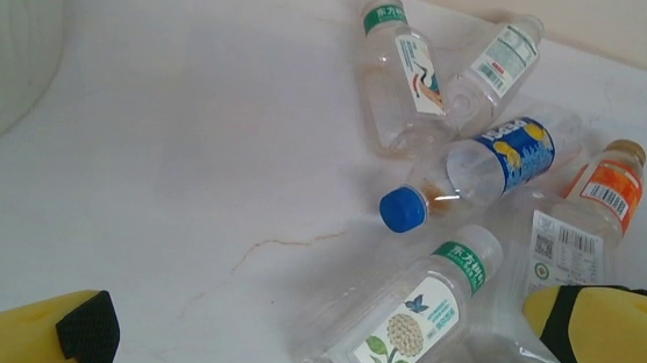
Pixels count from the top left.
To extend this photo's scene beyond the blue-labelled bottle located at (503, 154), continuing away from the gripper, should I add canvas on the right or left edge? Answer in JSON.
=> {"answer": "right"}
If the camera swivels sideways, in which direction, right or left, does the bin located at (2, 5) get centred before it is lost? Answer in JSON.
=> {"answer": "left"}
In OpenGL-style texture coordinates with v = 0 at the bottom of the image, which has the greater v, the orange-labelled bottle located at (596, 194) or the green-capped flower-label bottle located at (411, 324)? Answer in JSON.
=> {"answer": "the orange-labelled bottle"}
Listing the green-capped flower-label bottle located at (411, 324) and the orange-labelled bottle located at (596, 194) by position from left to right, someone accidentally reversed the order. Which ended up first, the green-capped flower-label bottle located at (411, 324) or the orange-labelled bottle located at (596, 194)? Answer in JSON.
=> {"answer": "the orange-labelled bottle"}
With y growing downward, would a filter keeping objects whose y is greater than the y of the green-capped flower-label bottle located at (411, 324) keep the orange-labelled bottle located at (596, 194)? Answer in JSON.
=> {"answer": "no"}
